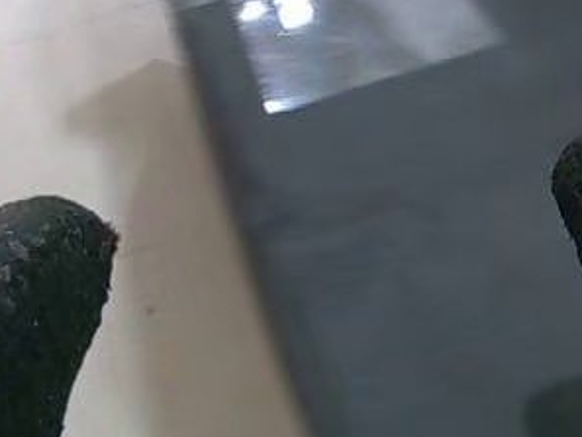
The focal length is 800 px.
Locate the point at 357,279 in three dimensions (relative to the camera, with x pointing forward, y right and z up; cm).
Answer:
(18.3, 1.5, -1.4)

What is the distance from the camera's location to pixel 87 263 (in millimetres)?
98

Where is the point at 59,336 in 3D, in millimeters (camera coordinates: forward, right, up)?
(89, -26, -13)

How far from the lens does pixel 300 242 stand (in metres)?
0.194

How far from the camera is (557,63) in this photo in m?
0.223

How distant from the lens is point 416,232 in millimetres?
188

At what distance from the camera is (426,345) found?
0.576 ft

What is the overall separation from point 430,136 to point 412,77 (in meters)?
0.027

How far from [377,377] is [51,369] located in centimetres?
9.9

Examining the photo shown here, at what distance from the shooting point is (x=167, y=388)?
86.0 cm

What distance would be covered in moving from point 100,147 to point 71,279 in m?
1.021

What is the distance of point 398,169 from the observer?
200 mm

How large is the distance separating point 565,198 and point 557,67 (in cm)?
13.4

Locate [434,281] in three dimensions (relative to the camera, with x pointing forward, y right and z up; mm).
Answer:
(181, 32, -14)

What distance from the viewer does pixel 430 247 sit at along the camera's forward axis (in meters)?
0.186

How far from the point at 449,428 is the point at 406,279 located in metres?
0.034

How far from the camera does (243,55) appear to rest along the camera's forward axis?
9.26 inches
